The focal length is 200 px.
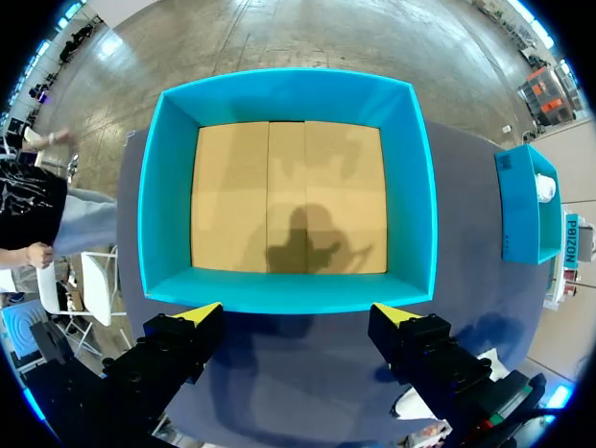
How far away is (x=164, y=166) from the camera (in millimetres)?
247

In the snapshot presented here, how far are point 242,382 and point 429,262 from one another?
0.43 metres

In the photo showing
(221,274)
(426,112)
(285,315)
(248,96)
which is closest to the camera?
(248,96)

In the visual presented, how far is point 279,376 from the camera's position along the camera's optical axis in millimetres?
335

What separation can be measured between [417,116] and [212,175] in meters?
0.34

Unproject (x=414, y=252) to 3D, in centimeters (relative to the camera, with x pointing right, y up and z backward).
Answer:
(16.1, -3.8, -24.8)

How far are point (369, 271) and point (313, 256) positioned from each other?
0.10 m

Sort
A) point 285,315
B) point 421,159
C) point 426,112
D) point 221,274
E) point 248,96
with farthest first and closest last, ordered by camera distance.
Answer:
point 426,112, point 285,315, point 221,274, point 248,96, point 421,159

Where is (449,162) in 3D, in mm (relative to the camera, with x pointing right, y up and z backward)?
(342, 141, -350)

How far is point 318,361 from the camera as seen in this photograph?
0.34 metres

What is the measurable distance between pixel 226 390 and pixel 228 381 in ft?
0.13

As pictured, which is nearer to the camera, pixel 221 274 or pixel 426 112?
pixel 221 274

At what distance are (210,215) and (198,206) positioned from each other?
32mm

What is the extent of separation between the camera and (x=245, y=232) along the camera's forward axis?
1.108 feet

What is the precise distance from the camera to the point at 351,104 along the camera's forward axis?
278 millimetres

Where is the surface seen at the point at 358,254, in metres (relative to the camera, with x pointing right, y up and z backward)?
(0.104, -0.052, -0.337)

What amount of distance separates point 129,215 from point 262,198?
32.2cm

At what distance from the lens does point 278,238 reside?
33.8cm

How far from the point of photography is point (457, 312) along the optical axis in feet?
1.12

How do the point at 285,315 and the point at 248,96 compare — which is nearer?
the point at 248,96

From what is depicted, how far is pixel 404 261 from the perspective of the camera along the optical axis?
27.6 centimetres

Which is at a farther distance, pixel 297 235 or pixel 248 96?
pixel 297 235

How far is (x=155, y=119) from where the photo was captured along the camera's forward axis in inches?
8.16
